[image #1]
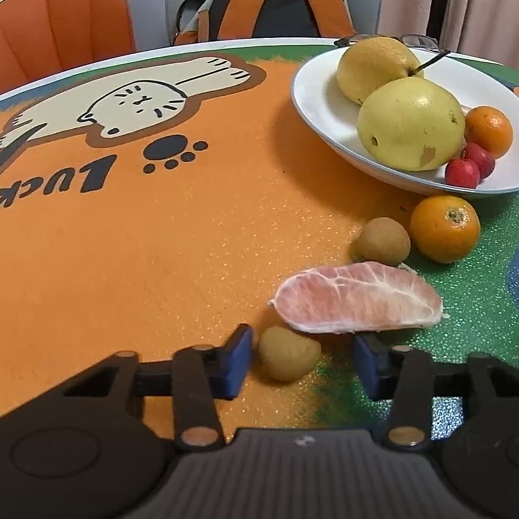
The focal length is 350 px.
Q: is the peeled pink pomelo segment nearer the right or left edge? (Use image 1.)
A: right
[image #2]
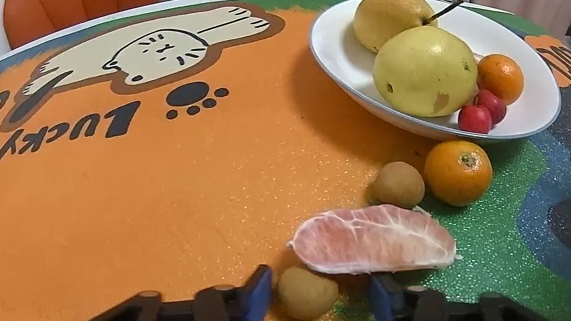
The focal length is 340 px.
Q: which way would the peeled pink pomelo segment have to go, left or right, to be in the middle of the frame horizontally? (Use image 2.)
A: left
